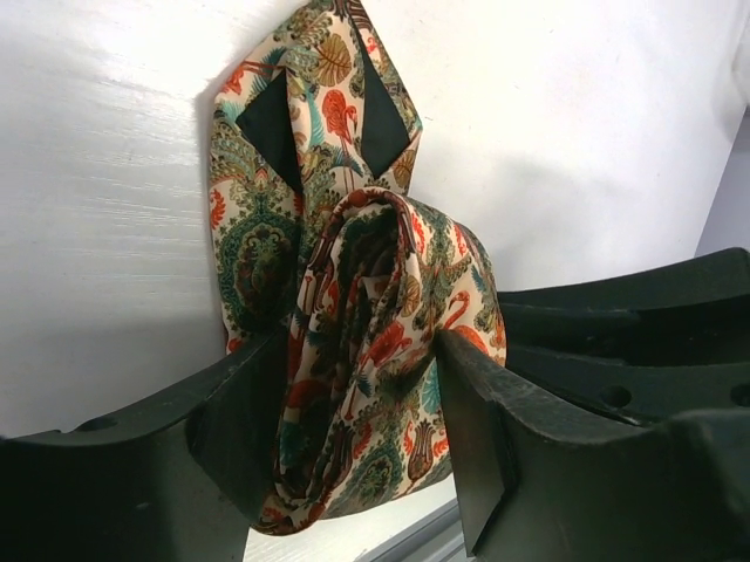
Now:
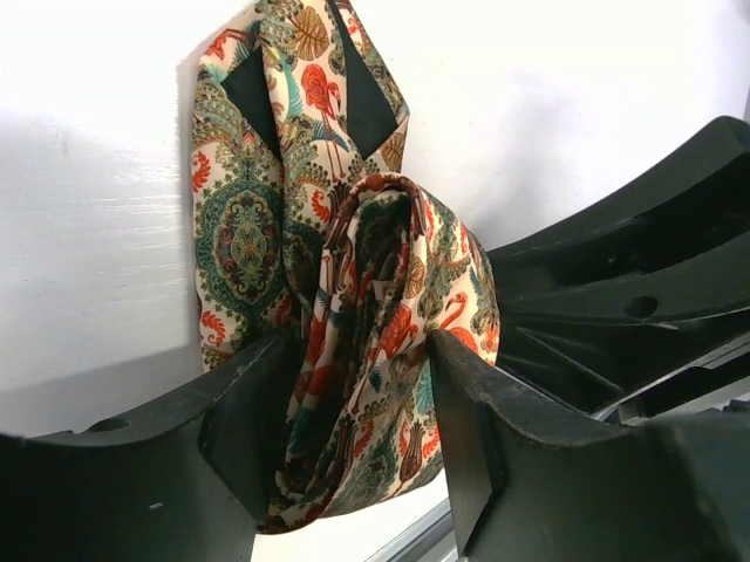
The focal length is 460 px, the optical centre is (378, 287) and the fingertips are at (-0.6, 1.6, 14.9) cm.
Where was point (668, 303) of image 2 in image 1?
[640, 402]
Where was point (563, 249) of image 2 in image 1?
[554, 319]
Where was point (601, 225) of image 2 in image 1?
[597, 306]
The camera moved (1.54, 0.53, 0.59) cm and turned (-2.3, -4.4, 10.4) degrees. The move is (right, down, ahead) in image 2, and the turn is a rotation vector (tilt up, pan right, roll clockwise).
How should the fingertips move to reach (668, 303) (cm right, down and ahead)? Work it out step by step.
Match in image 1: (640, 402)
Lens distortion: small
Corrected for the turn = (640, 402) rotated by (2.3, 4.4, -10.4) degrees = (703, 334)
Parallax in x = 703 − 668 = 35 px
Pixels from centre = 703 − 378 = 325 px
Depth = (focal length × move right − pixels from centre × move ahead) / parallax = (460 × 1.54 − 325 × 0.59) / 35 = (708.4 − 191.75) / 35 = 516.65 / 35 = 14.8 cm
Right of the camera = (x − centre x) × depth / focal length = (668 − 378) × 14.8 / 460 = 9.3 cm
Down from the camera = (y − centre y) × depth / focal length = (303 − 287) × 14.8 / 460 = 0.5 cm
Offset = (right, down, depth) − fingertips = (9.3, 0.5, 14.8) − (-0.6, 1.6, 14.9) = (9.9, -1.1, -0.1) cm
Between the fingers? no
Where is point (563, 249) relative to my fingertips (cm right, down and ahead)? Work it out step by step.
Match in image 1: (554, 319)
Lens distortion: small
Corrected for the turn = (554, 319) rotated by (2.3, 4.4, -10.4) degrees = (597, 265)
Parallax in x = 597 − 563 = 34 px
Pixels from centre = 597 − 378 = 219 px
Depth = (focal length × move right − pixels from centre × move ahead) / parallax = (460 × 1.54 − 219 × 0.59) / 34 = (708.4 − 129.21) / 34 = 579.19 / 34 = 17.0 cm
Right of the camera = (x − centre x) × depth / focal length = (563 − 378) × 17.0 / 460 = 6.8 cm
Down from the camera = (y − centre y) × depth / focal length = (249 − 287) × 17.0 / 460 = -1.4 cm
Offset = (right, down, depth) − fingertips = (6.8, -1.4, 17.0) − (-0.6, 1.6, 14.9) = (7.4, -3.0, 2.1) cm
Between the fingers? no
